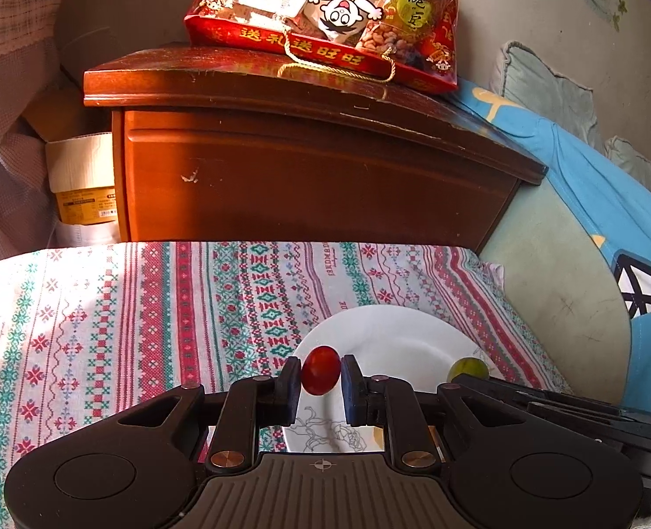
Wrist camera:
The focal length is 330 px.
Q: Ranking the surface at <68, 224> and the surface at <315, 265> by distance from the camera, which comes out farther? Tell me briefly.
A: The surface at <68, 224> is farther.
Q: How far away from the viewer does the surface at <559, 218> sit? Answer in cm. Tell me briefly.
A: It's roughly 32.3 cm from the lens.
Q: What depth would a depth sensor at the camera report for the surface at <453, 117>? Answer in cm. Tell me briefly.
A: Depth: 32.0 cm.
Q: How far back from the lens is the surface at <359, 270>? Answer in cm. Tell me briefly.
A: That's 33.3 cm.
